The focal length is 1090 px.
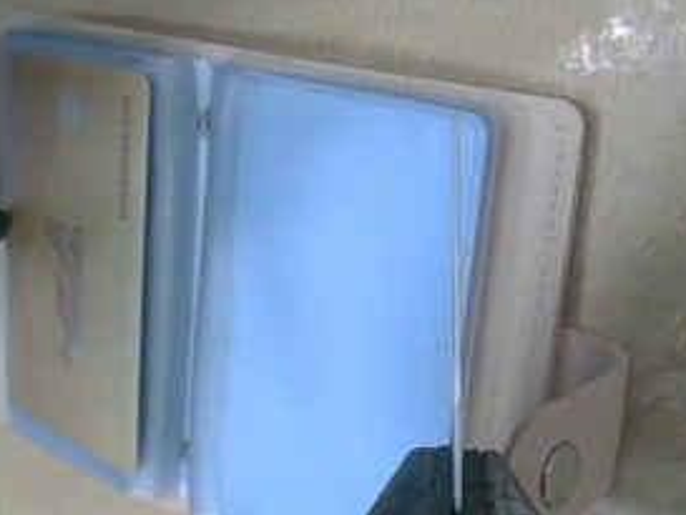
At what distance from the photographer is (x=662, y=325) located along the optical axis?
183mm

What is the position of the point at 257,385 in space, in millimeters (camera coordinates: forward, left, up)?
(228, 17, -27)

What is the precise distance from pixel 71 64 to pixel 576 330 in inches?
4.87

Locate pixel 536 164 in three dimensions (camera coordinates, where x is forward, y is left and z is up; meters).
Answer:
(0.188, -0.034, 0.016)

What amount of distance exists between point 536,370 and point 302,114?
66 millimetres

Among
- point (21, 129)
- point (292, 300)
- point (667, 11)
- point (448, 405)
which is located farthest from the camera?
point (21, 129)

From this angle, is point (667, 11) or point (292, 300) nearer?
point (667, 11)

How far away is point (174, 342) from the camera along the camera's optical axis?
0.242 metres

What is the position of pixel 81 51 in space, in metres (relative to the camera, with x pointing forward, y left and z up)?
(0.242, 0.055, 0.044)

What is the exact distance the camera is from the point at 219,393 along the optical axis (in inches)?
9.31

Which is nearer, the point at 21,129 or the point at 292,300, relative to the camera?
the point at 292,300

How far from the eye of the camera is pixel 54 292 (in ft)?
0.855

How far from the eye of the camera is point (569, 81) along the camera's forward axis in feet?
0.610

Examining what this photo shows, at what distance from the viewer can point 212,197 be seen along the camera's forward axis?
0.229 m

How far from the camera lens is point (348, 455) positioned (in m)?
0.217

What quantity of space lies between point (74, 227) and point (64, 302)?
0.019m

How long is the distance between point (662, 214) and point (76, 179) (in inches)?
5.13

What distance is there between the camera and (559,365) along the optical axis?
192 millimetres

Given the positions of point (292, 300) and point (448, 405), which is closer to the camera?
point (448, 405)

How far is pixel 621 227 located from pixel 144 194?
10.3 centimetres

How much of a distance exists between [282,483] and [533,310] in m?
0.071

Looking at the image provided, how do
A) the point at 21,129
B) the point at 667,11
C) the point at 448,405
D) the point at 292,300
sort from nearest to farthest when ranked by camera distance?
the point at 667,11
the point at 448,405
the point at 292,300
the point at 21,129

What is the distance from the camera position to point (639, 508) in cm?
19.2
